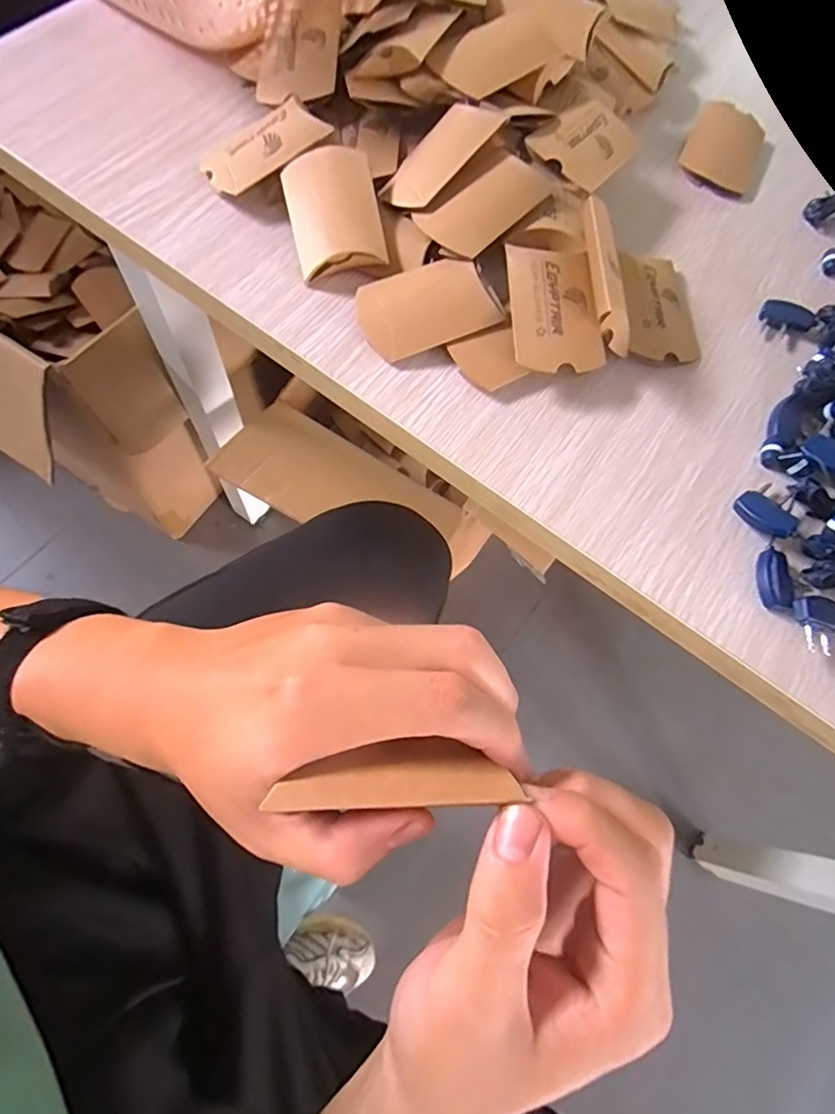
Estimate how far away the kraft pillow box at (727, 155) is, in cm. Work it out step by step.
Opposite edges: (743, 111), (708, 185)
Physical size ≈ 6.6 cm
Size in pixels = √((743 − 708)² + (185 − 111)²) = 82 px
Focal length ≈ 570 px
Distance = focal length × physical size ÷ size in pixels = 570 × 6.6 ÷ 82 = 45.9 cm
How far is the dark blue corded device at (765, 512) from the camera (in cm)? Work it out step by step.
Opposite edges: (738, 496), (792, 537)
Physical size ≈ 4.0 cm
Size in pixels = √((792 − 738)² + (537 − 496)²) = 68 px
Distance = focal length × physical size ÷ size in pixels = 570 × 4.0 ÷ 68 = 33.5 cm
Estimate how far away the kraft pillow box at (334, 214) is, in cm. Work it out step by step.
Opposite edges: (319, 147), (346, 270)
Physical size ≈ 8.2 cm
Size in pixels = √((346 − 319)² + (270 − 147)²) = 126 px
Distance = focal length × physical size ÷ size in pixels = 570 × 8.2 ÷ 126 = 37.1 cm
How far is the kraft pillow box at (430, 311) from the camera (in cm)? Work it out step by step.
Opposite edges: (361, 330), (486, 285)
Physical size ≈ 8.3 cm
Size in pixels = √((486 − 361)² + (330 − 285)²) = 133 px
Distance = focal length × physical size ÷ size in pixels = 570 × 8.3 ÷ 133 = 35.6 cm
